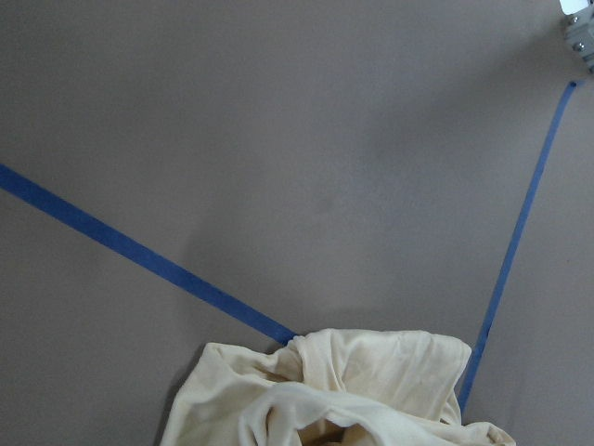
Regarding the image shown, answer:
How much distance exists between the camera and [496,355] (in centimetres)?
35.2

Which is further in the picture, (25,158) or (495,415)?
(495,415)

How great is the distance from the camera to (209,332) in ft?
0.819

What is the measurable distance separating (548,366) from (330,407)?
0.835 ft

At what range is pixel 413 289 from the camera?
1.047 ft

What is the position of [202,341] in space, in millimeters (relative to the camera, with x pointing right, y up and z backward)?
(-54, -66, -248)

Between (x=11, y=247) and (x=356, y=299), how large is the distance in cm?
20.4

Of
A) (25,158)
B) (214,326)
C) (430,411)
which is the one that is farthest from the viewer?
(430,411)

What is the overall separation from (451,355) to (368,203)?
0.394ft

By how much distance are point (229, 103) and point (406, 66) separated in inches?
5.86

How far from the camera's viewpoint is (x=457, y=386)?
335mm

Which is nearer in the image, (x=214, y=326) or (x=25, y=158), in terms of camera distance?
(x=25, y=158)

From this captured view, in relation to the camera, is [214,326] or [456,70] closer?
[214,326]

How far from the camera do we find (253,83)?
27.3 cm

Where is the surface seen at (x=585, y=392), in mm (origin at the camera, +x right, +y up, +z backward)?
(269, -156, -401)

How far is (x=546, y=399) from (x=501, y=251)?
13.8 cm

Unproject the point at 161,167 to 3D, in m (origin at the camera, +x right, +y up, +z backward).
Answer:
(-0.077, 0.033, -0.243)

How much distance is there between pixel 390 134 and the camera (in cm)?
32.0

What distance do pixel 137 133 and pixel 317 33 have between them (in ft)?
0.468

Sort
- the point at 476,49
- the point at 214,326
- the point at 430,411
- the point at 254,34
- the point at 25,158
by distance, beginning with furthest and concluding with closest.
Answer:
the point at 476,49, the point at 430,411, the point at 254,34, the point at 214,326, the point at 25,158

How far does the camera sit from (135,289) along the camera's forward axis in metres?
0.233

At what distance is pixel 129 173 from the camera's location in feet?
0.773

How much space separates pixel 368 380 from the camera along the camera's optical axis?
28.1 centimetres
